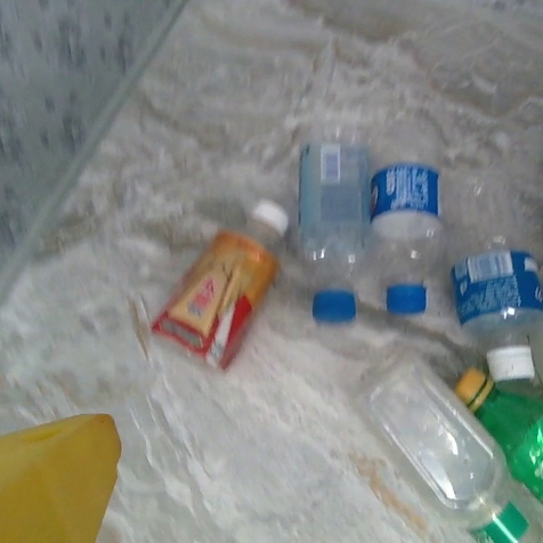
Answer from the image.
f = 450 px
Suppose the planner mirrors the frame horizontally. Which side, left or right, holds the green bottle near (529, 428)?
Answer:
Left
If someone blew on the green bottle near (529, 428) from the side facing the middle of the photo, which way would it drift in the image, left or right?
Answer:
Right
